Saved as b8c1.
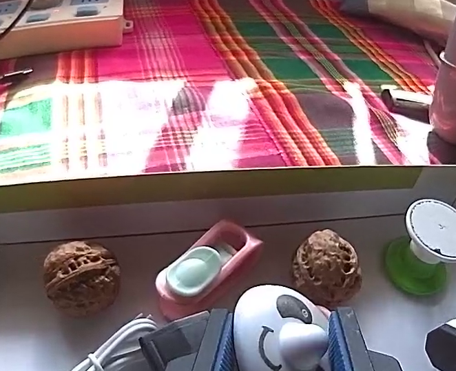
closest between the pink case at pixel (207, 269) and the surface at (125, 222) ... the pink case at pixel (207, 269)
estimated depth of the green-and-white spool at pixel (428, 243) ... 15.6 centimeters
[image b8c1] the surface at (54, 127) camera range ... 23.4 centimeters
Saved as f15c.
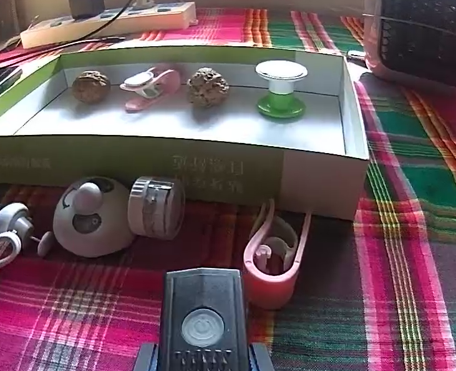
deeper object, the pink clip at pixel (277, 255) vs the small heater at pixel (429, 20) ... the small heater
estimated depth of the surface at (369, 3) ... 29.8 centimeters
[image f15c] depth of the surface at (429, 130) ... 25.7 centimeters
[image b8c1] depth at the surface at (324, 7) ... 45.5 centimeters
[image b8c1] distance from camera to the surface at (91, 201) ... 16.5 centimeters
